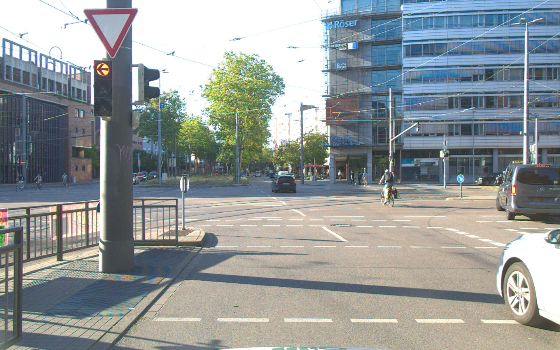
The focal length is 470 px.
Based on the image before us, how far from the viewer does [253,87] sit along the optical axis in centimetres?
6493

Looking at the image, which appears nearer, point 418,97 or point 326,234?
point 326,234

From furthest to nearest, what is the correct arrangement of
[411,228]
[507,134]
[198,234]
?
[507,134] → [411,228] → [198,234]

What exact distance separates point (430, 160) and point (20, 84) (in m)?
60.5

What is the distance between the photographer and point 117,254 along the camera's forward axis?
7293 mm

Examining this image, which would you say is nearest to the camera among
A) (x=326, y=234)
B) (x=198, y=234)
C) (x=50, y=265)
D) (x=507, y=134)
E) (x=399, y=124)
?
(x=50, y=265)

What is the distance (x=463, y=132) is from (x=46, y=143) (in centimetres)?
5999

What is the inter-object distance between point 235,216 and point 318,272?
1026cm

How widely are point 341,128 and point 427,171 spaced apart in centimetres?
1269

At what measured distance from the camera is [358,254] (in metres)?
9.09

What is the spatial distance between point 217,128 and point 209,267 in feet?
200

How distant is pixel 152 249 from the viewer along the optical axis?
31.3ft

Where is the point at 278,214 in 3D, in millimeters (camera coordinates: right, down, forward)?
(-241, 1532, 17816)

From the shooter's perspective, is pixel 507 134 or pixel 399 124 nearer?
pixel 507 134

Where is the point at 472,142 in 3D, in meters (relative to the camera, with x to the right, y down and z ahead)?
(23.66, -3.61, 59.18)

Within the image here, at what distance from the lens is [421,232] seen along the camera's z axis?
1254cm

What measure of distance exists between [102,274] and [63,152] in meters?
79.1

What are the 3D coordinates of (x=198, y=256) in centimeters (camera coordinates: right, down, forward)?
(-162, 151, 881)

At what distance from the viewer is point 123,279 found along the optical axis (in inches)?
273

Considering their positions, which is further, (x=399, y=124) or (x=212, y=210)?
(x=399, y=124)

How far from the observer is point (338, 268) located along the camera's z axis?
7.73m

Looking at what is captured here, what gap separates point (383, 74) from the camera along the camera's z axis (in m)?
62.6

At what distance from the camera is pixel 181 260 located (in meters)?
8.33
